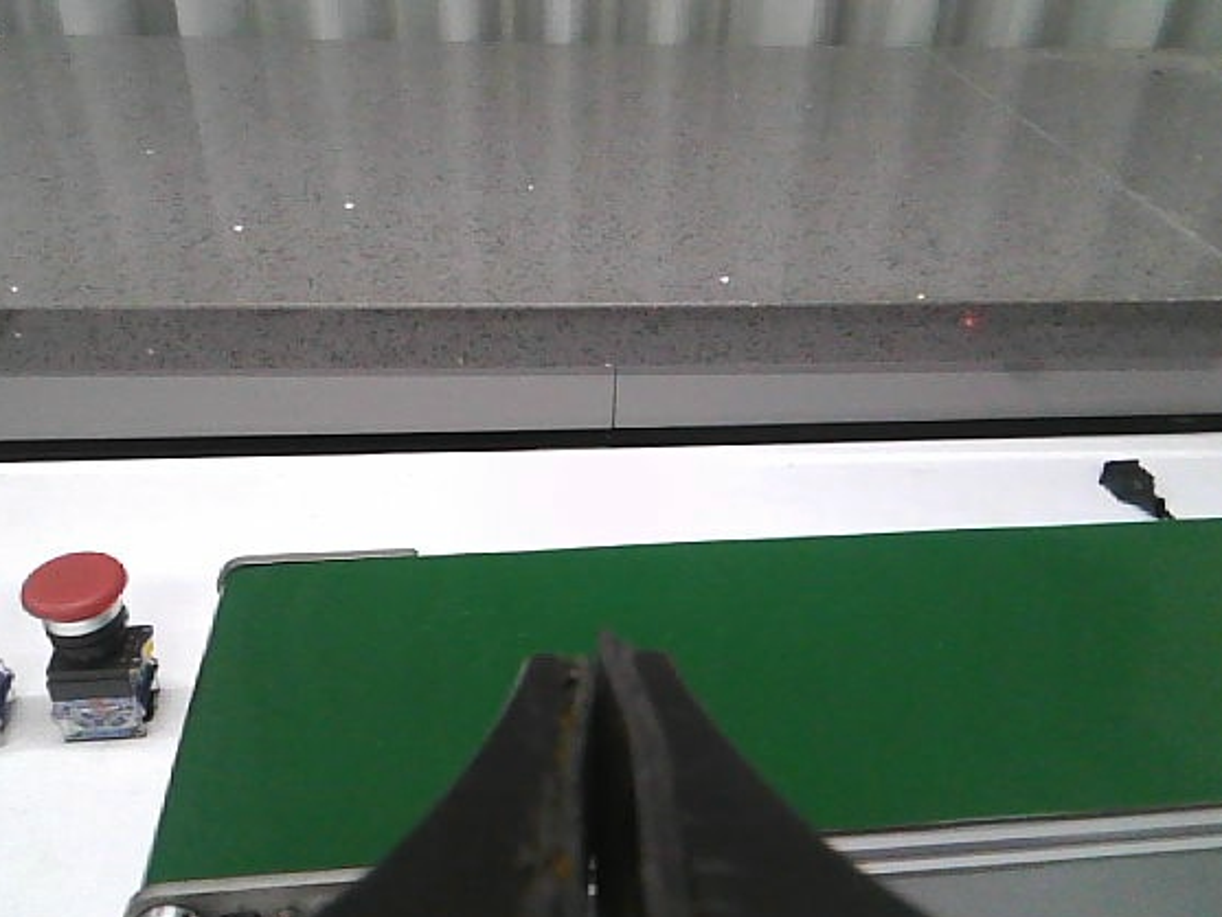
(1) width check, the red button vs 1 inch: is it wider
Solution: Yes
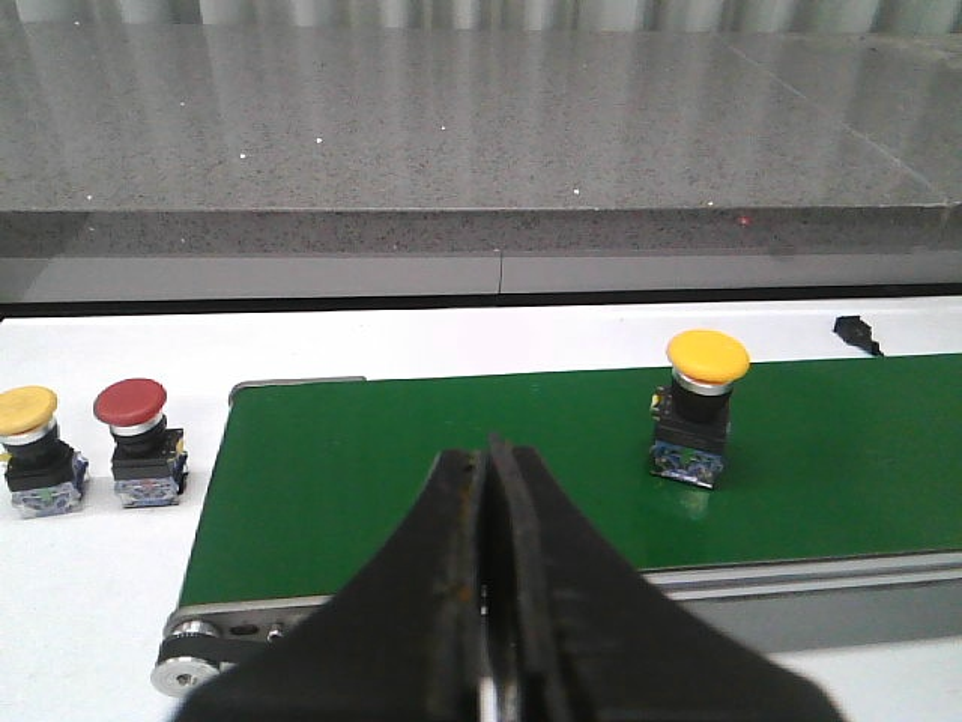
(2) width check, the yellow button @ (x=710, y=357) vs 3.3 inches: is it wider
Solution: No
